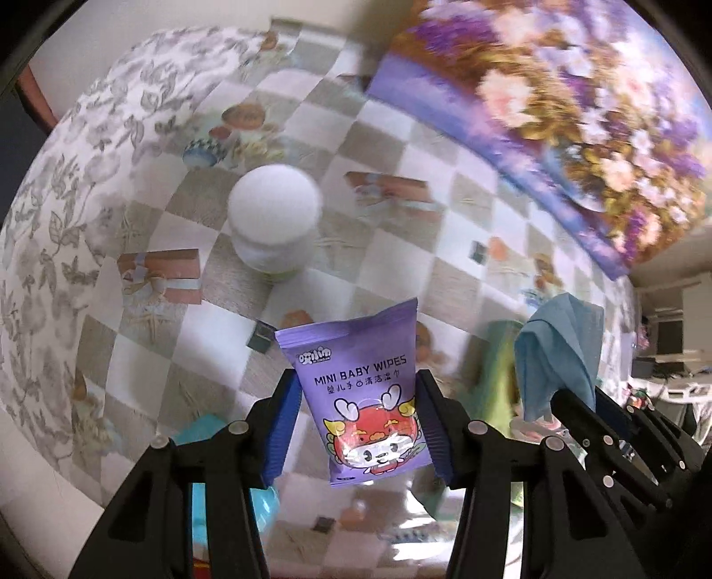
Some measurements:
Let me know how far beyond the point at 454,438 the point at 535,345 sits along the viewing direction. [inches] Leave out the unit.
2.2
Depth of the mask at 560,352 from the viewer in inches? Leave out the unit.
4.8
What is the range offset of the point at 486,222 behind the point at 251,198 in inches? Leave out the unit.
6.6
